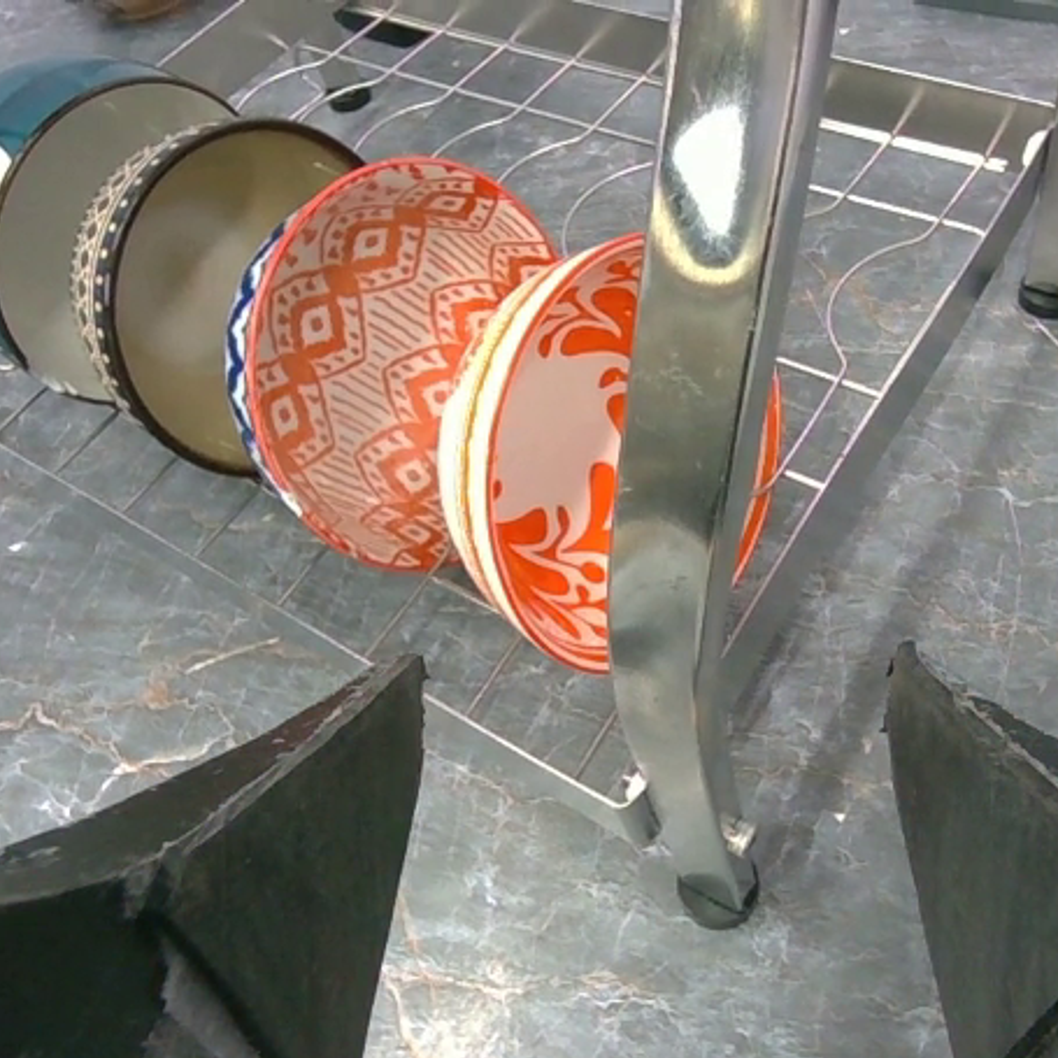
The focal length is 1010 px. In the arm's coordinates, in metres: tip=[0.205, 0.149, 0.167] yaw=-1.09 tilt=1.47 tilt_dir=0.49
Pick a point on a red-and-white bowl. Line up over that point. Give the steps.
Red-and-white bowl: at (556, 466)
Going straight down, the gripper lands at: (713, 860)
Gap right in the image ≈ -0.030 m
Gap up in the image ≈ 0.081 m
Image right, in the arm's axes = (cos(yaw), sin(yaw)) = (cos(-1.09), sin(-1.09)) = (0.462, -0.887)
Image up, in the arm's axes = (-sin(yaw), cos(yaw)) = (0.887, 0.462)
Move = gap right × image right + gap up × image up = -0.030 × (0.462, -0.887) + 0.081 × (0.887, 0.462) = (0.058, 0.064) m
Target = tip + move = (0.205, 0.149) + (0.058, 0.064) = (0.263, 0.213) m
Distance to move = √(0.058² + 0.064²) = 0.086 m
Already lined up (within 0.02 m)? 0.086 ≥ 0.02, so no
